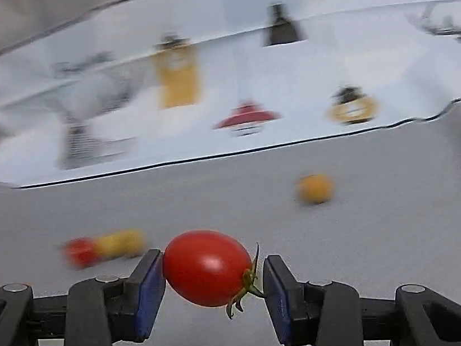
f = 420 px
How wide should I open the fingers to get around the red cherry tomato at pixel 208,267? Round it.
Around 3 centimetres, I'd say.

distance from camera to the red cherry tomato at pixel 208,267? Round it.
Depth: 13 centimetres.

